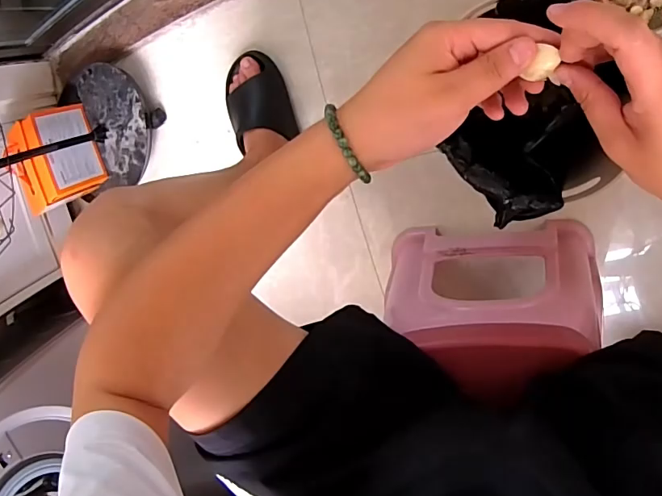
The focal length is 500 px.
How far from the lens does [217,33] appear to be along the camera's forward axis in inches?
32.48

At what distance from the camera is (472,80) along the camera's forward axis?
25.3cm

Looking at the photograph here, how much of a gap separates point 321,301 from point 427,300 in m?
0.35

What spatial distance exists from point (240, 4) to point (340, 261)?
496mm

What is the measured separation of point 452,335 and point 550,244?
0.25 meters

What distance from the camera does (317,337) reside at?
500mm

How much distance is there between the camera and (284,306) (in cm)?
97.3

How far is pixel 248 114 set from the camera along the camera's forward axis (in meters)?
0.78

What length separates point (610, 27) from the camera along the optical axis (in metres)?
0.18

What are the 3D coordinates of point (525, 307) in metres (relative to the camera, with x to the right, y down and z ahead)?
(0.233, 0.073, 0.565)

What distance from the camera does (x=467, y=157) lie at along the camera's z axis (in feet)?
1.61

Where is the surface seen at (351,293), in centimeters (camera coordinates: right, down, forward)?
(3.6, 8.2, 90.6)

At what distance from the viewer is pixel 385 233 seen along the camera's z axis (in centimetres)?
85.0

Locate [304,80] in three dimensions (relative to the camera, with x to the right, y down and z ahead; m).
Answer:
(-0.054, -0.279, 0.807)

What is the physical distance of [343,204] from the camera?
0.85m
